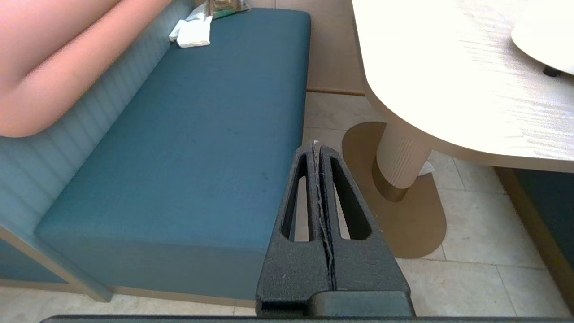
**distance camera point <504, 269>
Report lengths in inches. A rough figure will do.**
37 in

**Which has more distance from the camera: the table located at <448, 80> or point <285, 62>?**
point <285, 62>

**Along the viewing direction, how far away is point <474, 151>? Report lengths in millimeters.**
346 mm

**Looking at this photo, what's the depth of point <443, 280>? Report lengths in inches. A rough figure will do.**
37 in

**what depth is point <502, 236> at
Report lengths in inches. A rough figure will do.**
40 in

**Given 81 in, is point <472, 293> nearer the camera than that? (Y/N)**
Y

